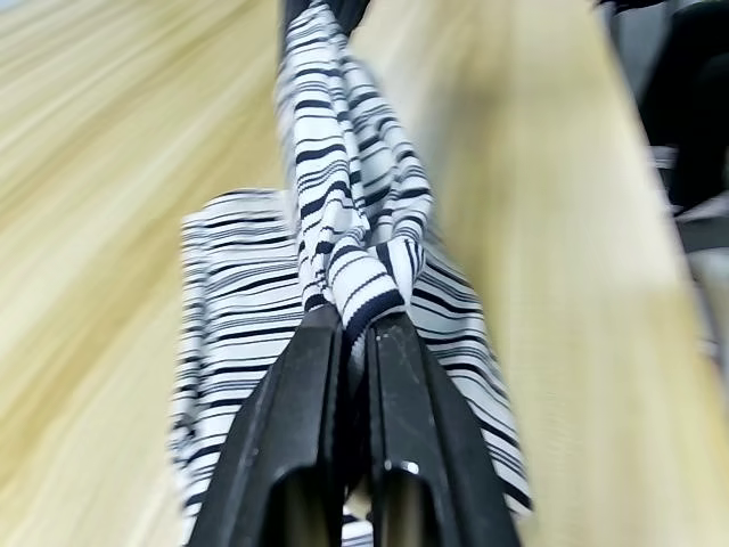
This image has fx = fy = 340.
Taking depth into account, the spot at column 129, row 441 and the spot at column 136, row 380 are 3.3 cm apart.
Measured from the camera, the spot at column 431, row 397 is 6.1 cm away.
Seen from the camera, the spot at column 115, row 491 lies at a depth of 15.5 cm.
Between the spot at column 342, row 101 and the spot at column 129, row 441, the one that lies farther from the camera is the spot at column 129, row 441.
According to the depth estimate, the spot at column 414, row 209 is 12.6 cm from the camera.
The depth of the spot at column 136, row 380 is 18.7 cm.
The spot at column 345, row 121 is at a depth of 13.2 cm.
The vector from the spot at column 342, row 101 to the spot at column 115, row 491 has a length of 19.6 cm.
